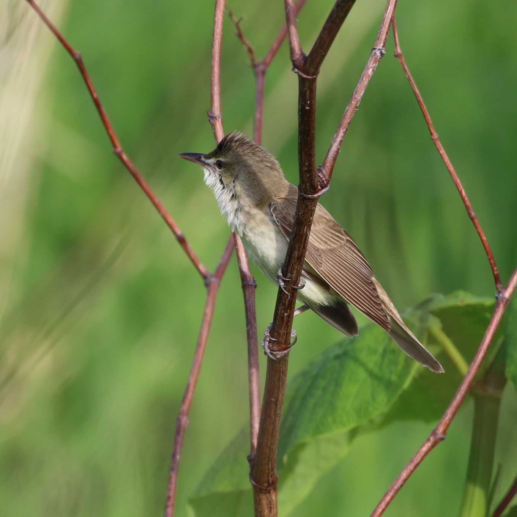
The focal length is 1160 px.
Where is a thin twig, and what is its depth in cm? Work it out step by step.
Location: (444, 158)
Opposite edges: (393, 16), (502, 288)
Size in the image = sqrt((502 - 393)^2 + (288 - 16)^2) = 293 px
Physical size ≈ 15.3 cm
Depth = focal length * physical size / size in the image = 1160 * 15.3 / 293 = 60.6 cm
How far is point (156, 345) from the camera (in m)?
0.834
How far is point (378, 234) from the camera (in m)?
0.849
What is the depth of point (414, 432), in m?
0.851
